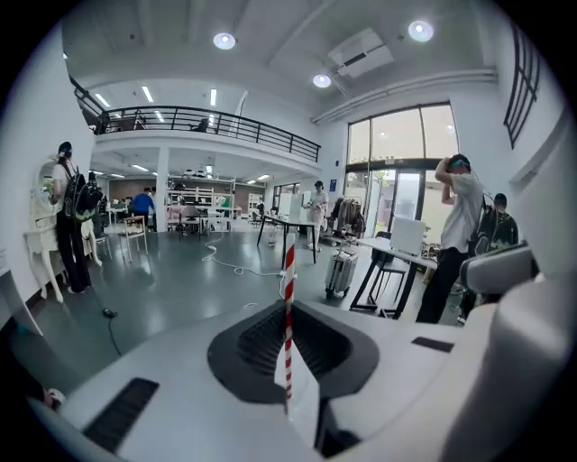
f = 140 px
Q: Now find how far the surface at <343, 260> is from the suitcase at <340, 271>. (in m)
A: 0.13 metres
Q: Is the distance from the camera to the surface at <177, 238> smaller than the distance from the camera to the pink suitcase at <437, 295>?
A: This image doesn't seem to have a pink suitcase in it.
